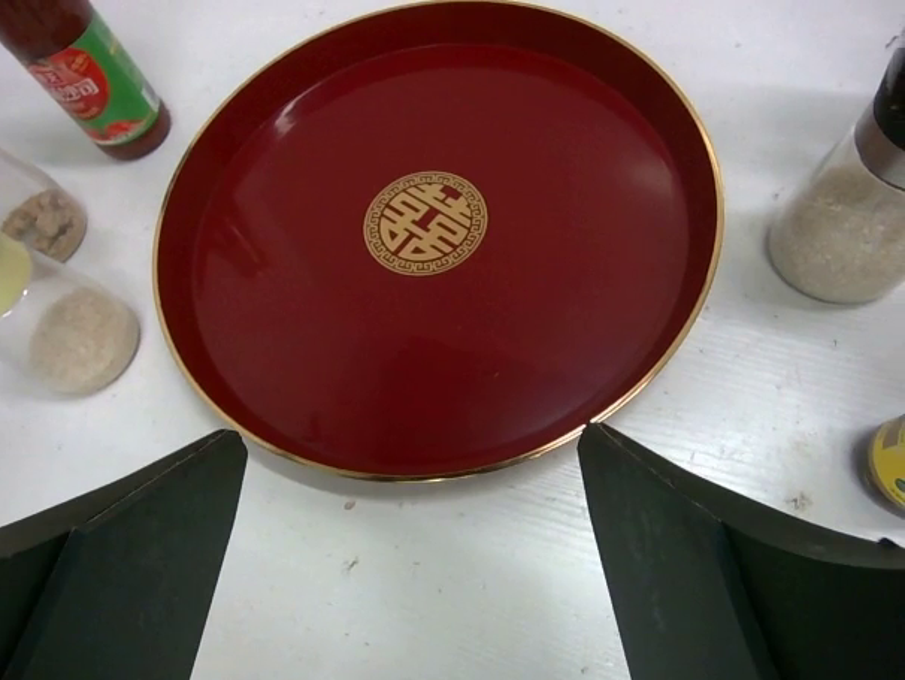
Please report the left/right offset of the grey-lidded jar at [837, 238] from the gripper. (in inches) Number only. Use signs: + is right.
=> +7.1
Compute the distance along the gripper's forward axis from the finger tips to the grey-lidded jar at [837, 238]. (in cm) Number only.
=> 11.9
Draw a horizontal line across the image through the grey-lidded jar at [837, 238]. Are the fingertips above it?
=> no
